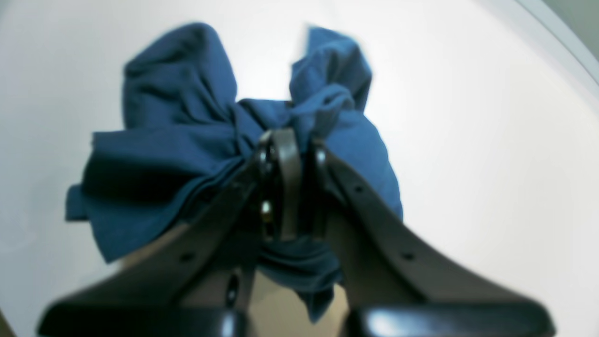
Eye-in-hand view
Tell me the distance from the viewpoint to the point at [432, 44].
31.4 centimetres, roughly.
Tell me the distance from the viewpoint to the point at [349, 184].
8.4 centimetres, roughly.
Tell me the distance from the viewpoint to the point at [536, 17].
37.1 centimetres, roughly.
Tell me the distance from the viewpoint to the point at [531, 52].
34.8 centimetres, roughly.
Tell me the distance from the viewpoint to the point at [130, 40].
23.8 centimetres, roughly.
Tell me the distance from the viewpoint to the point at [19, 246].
17.9 centimetres, roughly.
